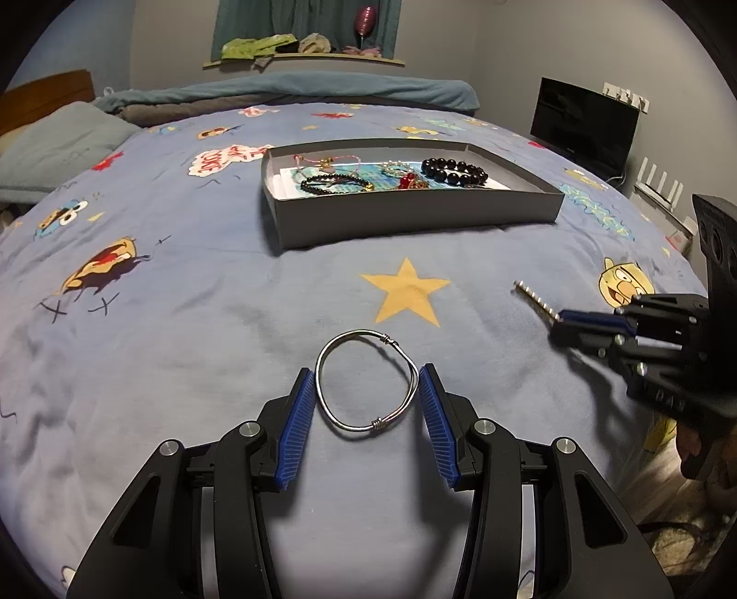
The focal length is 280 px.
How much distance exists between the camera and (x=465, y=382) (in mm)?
134

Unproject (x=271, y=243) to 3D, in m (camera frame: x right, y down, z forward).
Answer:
(-0.070, -0.044, 0.192)

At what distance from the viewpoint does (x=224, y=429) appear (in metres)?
0.101

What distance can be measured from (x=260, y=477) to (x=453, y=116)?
1263 millimetres

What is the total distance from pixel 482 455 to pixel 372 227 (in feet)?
0.531

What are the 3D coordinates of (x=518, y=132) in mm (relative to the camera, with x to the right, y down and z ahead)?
(1071, -1236, 1550)

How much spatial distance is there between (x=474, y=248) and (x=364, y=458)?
0.165 meters

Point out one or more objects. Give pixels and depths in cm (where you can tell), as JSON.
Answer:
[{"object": "grey tray", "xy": [414, 216], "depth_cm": 19.9}, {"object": "thin dark bracelet", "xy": [331, 181]}, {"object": "silver wire bangle", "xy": [368, 338]}, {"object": "pillow", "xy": [55, 147]}, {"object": "blue cartoon bedspread", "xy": [184, 322], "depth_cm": 12.8}, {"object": "black monitor", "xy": [582, 122]}]

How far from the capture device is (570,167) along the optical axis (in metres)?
0.617

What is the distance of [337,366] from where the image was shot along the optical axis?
131 mm

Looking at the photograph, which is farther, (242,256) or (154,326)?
(242,256)

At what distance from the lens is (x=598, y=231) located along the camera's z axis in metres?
0.281

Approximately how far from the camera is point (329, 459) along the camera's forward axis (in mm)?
104

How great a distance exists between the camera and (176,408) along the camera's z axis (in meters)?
0.099

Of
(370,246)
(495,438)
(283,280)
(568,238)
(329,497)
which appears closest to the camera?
(495,438)

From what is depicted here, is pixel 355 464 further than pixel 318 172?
No

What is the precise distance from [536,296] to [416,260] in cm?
8.8

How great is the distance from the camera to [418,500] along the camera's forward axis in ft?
0.313
